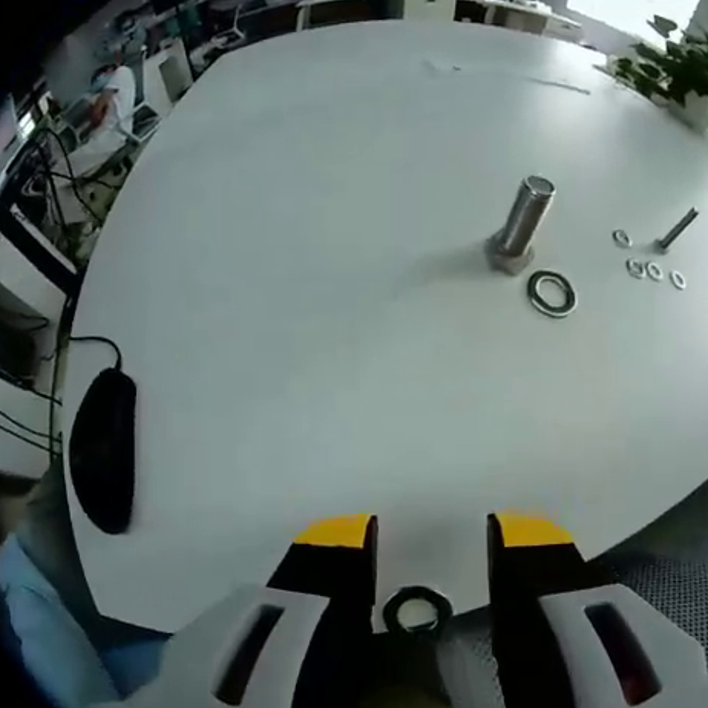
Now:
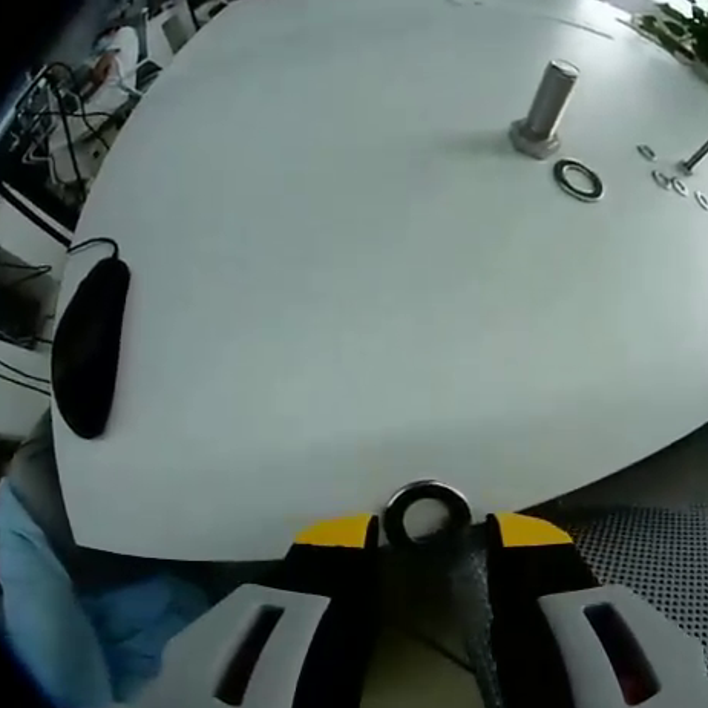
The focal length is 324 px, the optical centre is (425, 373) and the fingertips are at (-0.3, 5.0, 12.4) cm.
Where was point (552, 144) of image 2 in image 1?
[526, 258]
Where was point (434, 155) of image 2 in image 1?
[410, 283]
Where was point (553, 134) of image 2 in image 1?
[528, 248]
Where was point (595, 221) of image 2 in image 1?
[567, 333]
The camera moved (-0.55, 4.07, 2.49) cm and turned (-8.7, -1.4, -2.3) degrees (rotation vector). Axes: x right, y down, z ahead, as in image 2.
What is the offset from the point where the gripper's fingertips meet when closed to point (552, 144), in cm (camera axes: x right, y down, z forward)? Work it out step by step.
In image 1: (526, 258)
Lens distortion: too large to triangulate
Depth ≈ 14.8 cm
Right of the camera ≈ 7.6 cm
Down from the camera ≈ -13.8 cm
Offset = (right, down, depth) - fingertips = (7.6, -13.8, 14.8) - (-0.3, 5.0, 12.4) = (7.9, -18.8, 2.4) cm
Would the fingertips close on that exact spot? no
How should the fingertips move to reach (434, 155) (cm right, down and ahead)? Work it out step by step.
In image 1: (410, 283)
Lens distortion: too large to triangulate
Depth ≈ 15.3 cm
Right of the camera ≈ 0.5 cm
Down from the camera ≈ -12.3 cm
Offset = (right, down, depth) - fingertips = (0.5, -12.3, 15.3) - (-0.3, 5.0, 12.4) = (0.8, -17.3, 2.9) cm
Would the fingertips close on that exact spot? no
